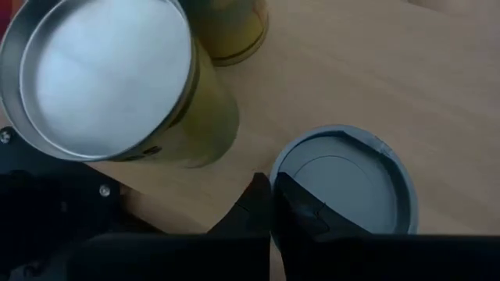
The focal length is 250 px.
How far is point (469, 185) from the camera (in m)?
0.158
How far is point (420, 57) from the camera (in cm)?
16.8
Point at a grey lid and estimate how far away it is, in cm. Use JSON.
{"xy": [337, 160], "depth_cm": 11.7}
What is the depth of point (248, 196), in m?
0.080
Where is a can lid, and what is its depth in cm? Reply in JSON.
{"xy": [106, 62], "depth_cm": 8.3}
